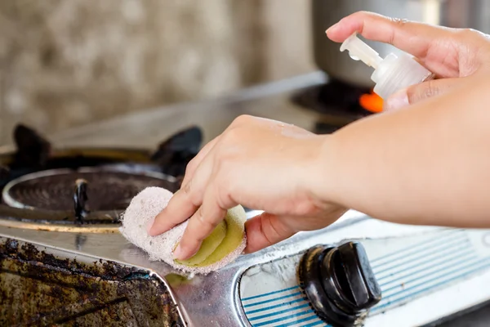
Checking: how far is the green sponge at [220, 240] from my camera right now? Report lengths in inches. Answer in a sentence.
From where the picture was taken, the green sponge at [220, 240] is about 29.0 inches away.

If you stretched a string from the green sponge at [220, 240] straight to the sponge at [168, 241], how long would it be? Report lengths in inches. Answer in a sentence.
The distance from the green sponge at [220, 240] to the sponge at [168, 241] is 1.5 inches.

